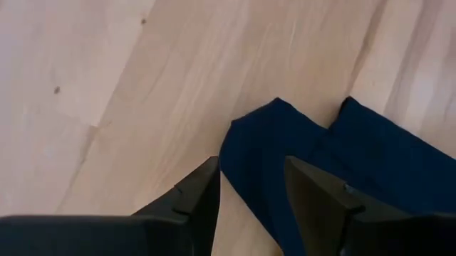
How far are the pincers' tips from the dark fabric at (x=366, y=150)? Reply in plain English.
The gap between the jaw tips and the dark fabric at (x=366, y=150) is about 16.3 cm.
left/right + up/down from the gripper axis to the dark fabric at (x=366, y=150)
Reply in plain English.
In the end effector's frame, pointing the fingers straight at the dark fabric at (x=366, y=150) calls for a shift of 12.0 cm right and 3.7 cm down.
